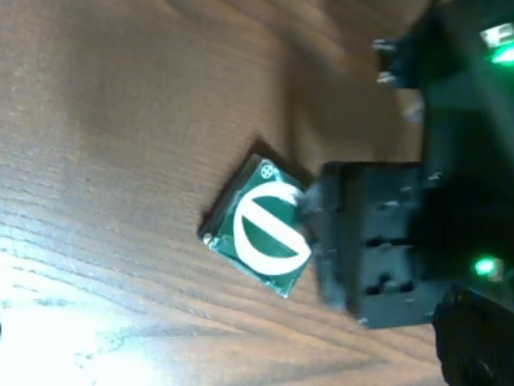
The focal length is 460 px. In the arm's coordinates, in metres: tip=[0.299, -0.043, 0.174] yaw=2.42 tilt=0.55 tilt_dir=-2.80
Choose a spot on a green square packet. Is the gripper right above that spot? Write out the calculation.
Green square packet: pixel (252, 226)
Spot straight below the gripper: (120, 213)
Error right in the picture ≈ 0.073 m
Error up in the picture ≈ -0.006 m
Picture right, in the arm's axes = (cos(yaw), sin(yaw)) = (cos(2.42), sin(2.42)) = (-0.751, 0.661)
Picture up, in the arm's axes = (-sin(yaw), cos(yaw)) = (-0.661, -0.751)
Move = error right × picture right + error up × picture up = 0.073 × (-0.751, 0.661) + (-0.006) × (-0.661, -0.751) = (-0.051, 0.053) m
New position = tip + move = (0.299, -0.043) + (-0.051, 0.053) = (0.248, 0.010) m
Distance to move = √((-0.051)² + 0.053²) = 0.074 m
Lined up (within 0.02 m)? 0.074 ≥ 0.02, so no
